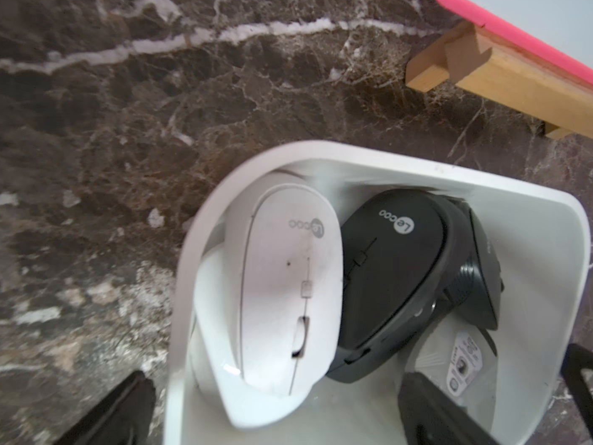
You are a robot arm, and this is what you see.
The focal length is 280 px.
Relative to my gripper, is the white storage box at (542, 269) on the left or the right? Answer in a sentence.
From the hand's current position, the white storage box is to the right.
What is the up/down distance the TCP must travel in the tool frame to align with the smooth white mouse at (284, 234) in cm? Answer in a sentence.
For the arm to point straight at the smooth white mouse at (284, 234), its up/down shift in the gripper's own frame is 3.2 cm up.
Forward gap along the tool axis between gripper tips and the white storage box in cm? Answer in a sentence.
In the pointing direction, the distance still to close between the jaws and the white storage box is 9.1 cm.
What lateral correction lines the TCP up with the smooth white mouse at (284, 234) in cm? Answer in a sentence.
I need to move sideways to line up with the smooth white mouse at (284, 234), and the move is 0.3 cm to the right.
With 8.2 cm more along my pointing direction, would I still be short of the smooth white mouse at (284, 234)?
no
